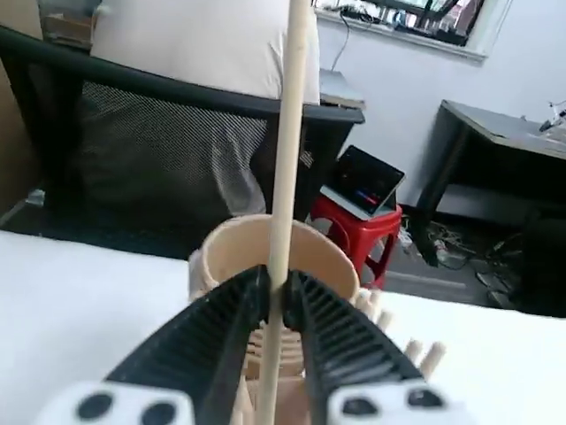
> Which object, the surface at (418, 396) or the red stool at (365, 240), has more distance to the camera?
The red stool at (365, 240)
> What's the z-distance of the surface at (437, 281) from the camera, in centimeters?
173.1 cm
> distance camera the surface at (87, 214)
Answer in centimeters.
66.8 cm
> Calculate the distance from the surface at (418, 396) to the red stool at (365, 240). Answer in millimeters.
1261 mm
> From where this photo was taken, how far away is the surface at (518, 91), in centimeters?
196.6 cm
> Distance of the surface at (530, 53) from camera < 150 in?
Yes
